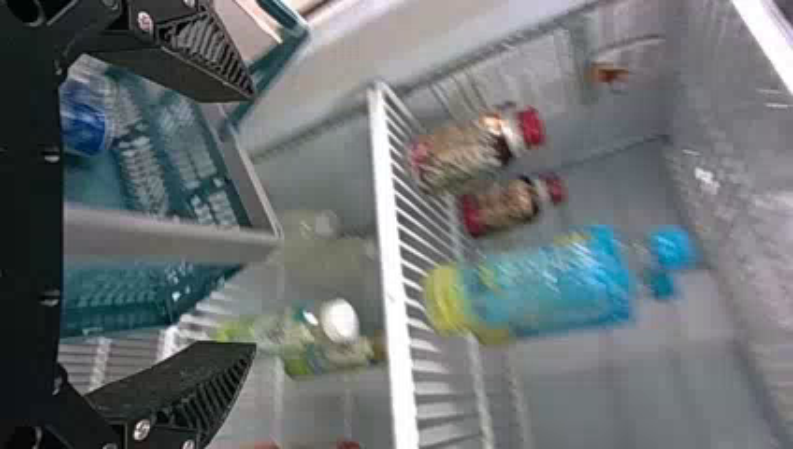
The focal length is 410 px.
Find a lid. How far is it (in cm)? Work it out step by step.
Position in the image: (337, 313)
Edges: (339, 298), (339, 341)
Size in the image = 341 − 298 = 43 px
Real size ≈ 4.4 cm
Depth = focal length × real size / size in the image = 410 × 4.4 / 43 = 42.0 cm
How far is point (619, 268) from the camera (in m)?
0.30
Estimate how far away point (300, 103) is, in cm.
43.8
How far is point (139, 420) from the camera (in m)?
0.10
